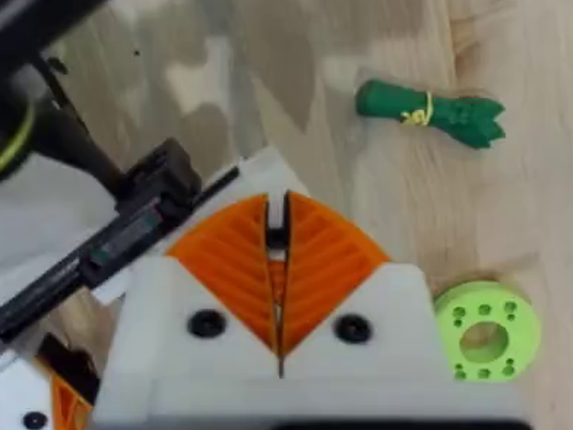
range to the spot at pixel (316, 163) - 0.383 meters
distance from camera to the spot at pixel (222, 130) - 0.371 meters
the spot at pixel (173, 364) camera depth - 0.129 meters
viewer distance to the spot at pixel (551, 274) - 0.426 meters
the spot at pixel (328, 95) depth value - 0.367 meters
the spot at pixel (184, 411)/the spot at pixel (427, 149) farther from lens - The spot at pixel (427, 149)
